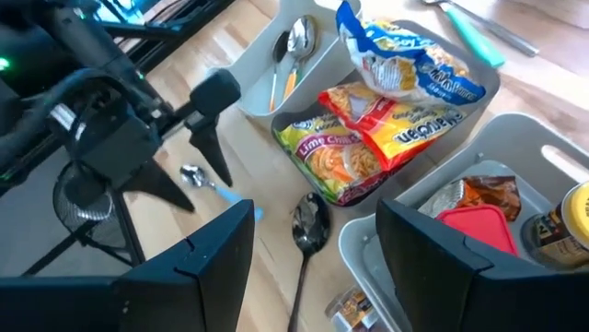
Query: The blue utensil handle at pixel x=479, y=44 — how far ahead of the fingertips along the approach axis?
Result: 288 millimetres
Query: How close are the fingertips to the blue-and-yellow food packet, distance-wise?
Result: 187 millimetres
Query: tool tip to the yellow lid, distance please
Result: 183 millimetres
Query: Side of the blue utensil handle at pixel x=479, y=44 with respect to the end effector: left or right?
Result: right
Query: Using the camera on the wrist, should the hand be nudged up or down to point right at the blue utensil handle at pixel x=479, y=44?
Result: up
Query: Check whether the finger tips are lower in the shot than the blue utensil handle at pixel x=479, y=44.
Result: yes
